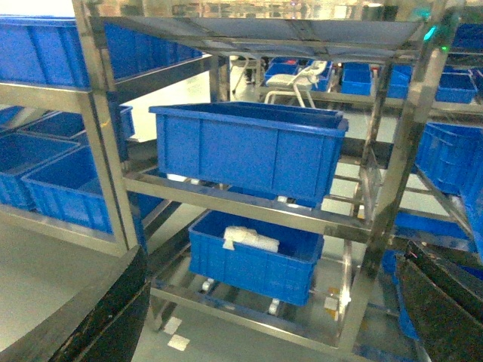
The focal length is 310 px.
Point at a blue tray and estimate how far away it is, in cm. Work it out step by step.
Pixel: (281, 275)
Endpoints: (190, 235), (313, 271)
Apparent size = sqrt((313 - 190)^2 + (271 - 235)^2) = 128 px
Real size ≈ 40.6 cm
Distance from the camera = focal length * real size / apparent size = 310 * 40.6 / 128 = 98.3 cm
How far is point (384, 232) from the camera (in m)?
0.609
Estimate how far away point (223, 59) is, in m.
1.322
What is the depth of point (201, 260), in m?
1.026
